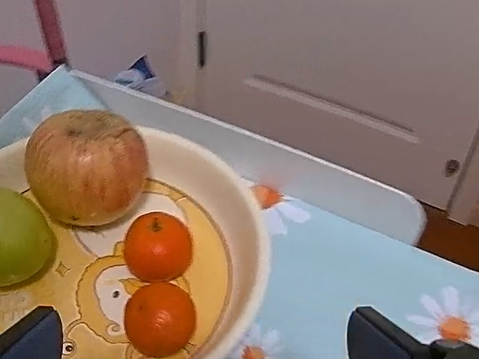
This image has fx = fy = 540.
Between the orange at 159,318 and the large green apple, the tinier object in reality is the orange.
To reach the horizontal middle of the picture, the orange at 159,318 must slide right.
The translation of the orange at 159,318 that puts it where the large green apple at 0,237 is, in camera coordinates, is 9 cm left, 4 cm up and 2 cm forward.
